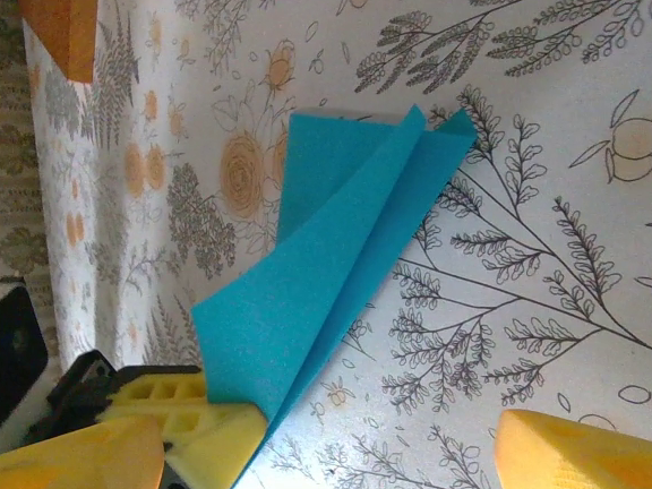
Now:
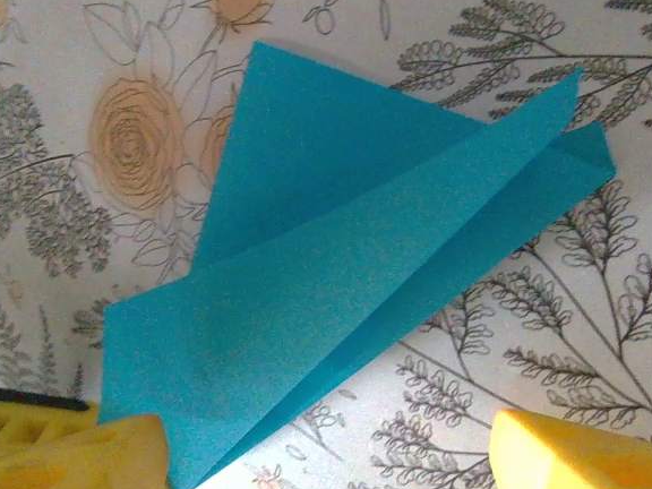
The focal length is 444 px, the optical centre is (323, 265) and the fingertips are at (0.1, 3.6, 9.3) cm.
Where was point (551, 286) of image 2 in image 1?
[465, 182]
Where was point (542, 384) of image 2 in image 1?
[478, 256]
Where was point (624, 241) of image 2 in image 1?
[497, 135]
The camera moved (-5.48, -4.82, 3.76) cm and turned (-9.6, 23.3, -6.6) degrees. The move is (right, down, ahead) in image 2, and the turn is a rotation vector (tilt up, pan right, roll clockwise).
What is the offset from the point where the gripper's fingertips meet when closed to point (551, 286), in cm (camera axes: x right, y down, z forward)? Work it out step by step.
Match in image 1: (465, 182)
Lens distortion: small
Corrected for the turn = (465, 182) rotated by (9.6, -23.3, 6.6) degrees = (295, 114)
Parallax in x = 295 - 551 = -256 px
Pixels from centre = 295 - 323 = -28 px
Depth = (focal length * move right - pixels from centre * move ahead) / parallax = (444 * (-5.48) - (-28) * 3.76) / (-256) = (-2433.12 - (-105.28)) / (-256) = -2327.84 / (-256) = 9.1 cm
Right of the camera = (x - centre x) * depth / focal length = (551 - 323) * 9.1 / 444 = 4.7 cm
Down from the camera = (y - centre y) * depth / focal length = (286 - 265) * 9.1 / 444 = 0.4 cm
From the fingertips = (right, down, depth) - fingertips = (4.7, 0.4, 9.1) - (0.1, 3.6, 9.3) = (4.6, -3.2, -0.2) cm
Would closing now pinch that exact spot? no
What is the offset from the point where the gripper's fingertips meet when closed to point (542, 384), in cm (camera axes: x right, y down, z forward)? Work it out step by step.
Match in image 1: (478, 256)
Lens distortion: small
Corrected for the turn = (478, 256) rotated by (9.6, -23.3, 6.6) degrees = (297, 189)
Parallax in x = 297 - 542 = -245 px
Pixels from centre = 297 - 323 = -26 px
Depth = (focal length * move right - pixels from centre * move ahead) / parallax = (444 * (-5.48) - (-26) * 3.76) / (-245) = (-2433.12 - (-97.76)) / (-245) = -2335.36 / (-245) = 9.5 cm
Right of the camera = (x - centre x) * depth / focal length = (542 - 323) * 9.5 / 444 = 4.7 cm
Down from the camera = (y - centre y) * depth / focal length = (384 - 265) * 9.5 / 444 = 2.5 cm
From the fingertips = (right, down, depth) - fingertips = (4.7, 2.5, 9.5) - (0.1, 3.6, 9.3) = (4.6, -1.1, 0.2) cm
Would closing now pinch that exact spot? maybe
